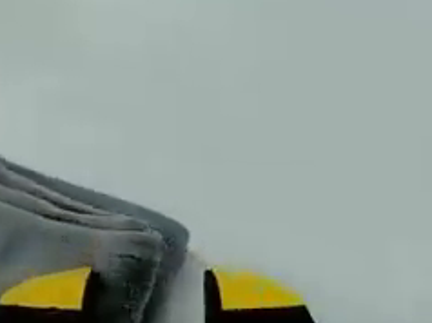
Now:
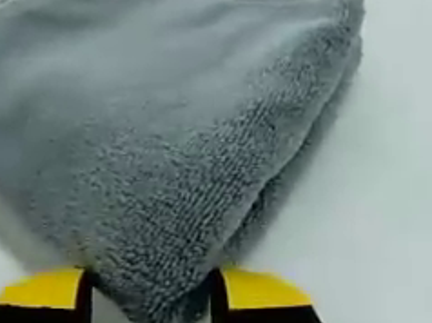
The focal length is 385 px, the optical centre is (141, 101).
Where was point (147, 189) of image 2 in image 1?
out of view
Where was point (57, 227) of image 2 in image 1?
out of view
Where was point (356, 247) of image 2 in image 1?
out of view
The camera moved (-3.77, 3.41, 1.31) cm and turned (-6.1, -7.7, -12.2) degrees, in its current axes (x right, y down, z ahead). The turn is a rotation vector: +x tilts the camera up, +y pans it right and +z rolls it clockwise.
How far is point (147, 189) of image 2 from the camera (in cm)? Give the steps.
Match in image 1: out of view, so can't triangulate
Estimated depth ≈ 11.5 cm
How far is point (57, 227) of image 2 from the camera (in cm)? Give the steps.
Match in image 1: out of view, so can't triangulate
Estimated depth ≈ 12.5 cm
